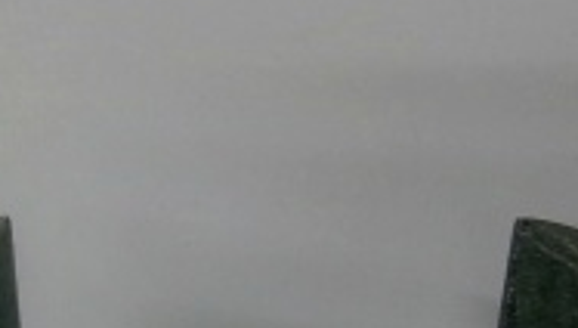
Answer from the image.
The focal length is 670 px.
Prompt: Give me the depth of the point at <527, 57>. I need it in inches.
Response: 5.7

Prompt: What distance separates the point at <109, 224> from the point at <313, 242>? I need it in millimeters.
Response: 46

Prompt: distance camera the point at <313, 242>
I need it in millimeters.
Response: 133

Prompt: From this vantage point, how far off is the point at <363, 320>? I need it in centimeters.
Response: 12.2

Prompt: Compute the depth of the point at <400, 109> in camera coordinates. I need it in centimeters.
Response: 14.4

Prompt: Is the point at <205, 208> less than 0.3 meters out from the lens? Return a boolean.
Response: true

